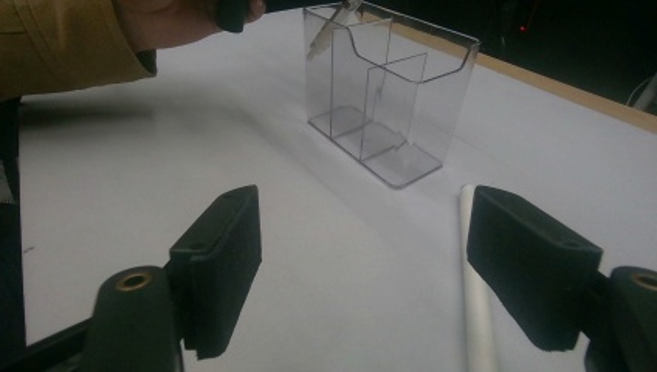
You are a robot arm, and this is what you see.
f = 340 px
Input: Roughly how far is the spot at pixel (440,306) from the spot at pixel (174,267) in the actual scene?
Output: ~0.159 m
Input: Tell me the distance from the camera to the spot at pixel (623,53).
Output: ~1.388 m
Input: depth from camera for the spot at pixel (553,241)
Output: ~0.067 m
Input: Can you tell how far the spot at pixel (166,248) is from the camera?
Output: ~0.209 m
